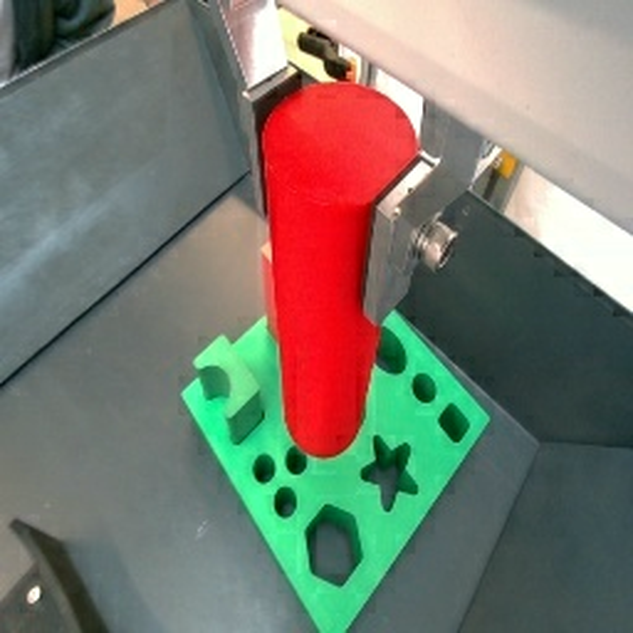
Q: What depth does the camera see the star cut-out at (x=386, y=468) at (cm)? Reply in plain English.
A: Seen from the camera, the star cut-out at (x=386, y=468) lies at a depth of 41.2 cm.
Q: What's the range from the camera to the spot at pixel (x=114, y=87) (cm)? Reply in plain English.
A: The estimated depth of the spot at pixel (x=114, y=87) from the camera is 50.8 cm.
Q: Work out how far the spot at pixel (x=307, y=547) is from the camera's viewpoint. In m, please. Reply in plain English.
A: In camera coordinates, the spot at pixel (x=307, y=547) has a depth of 0.357 m.
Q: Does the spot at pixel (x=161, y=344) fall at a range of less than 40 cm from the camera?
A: no
